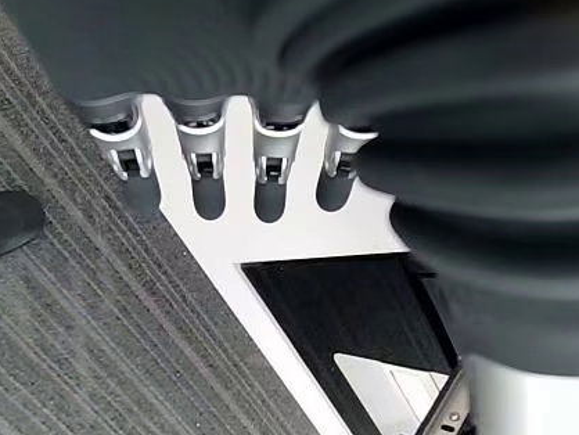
The surface at x=118, y=238 and the surface at x=327, y=51: which of them is farther from the lens?
Answer: the surface at x=118, y=238
Does the camera see the surface at x=33, y=65 at a greater distance than the surface at x=256, y=69? Return a boolean.
Answer: true
how much further is the surface at x=125, y=281 than the surface at x=445, y=229 from the cam
Roughly is fine.
Answer: 55 centimetres
Could you estimate how far the surface at x=222, y=251 is from the camera? Roughly is fine.
Answer: 71 centimetres
I'm wondering how far the surface at x=256, y=69 is from the surface at x=118, y=238. Roughly is fine.
Answer: 60 centimetres
